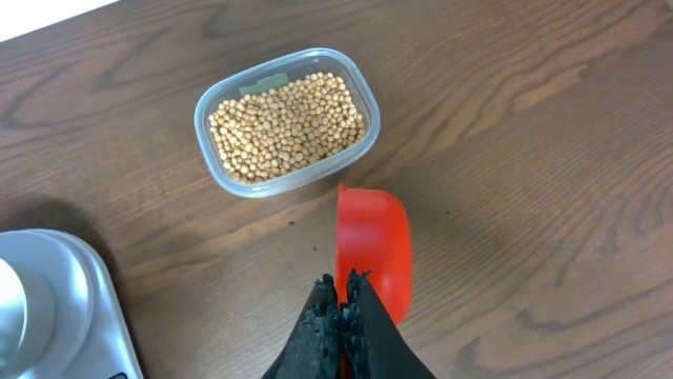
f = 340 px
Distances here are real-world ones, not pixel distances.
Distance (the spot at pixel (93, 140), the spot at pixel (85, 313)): 18.4cm
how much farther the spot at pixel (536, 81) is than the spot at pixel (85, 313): 11.6cm
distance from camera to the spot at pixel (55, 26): 40.7cm
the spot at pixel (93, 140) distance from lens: 36.8cm
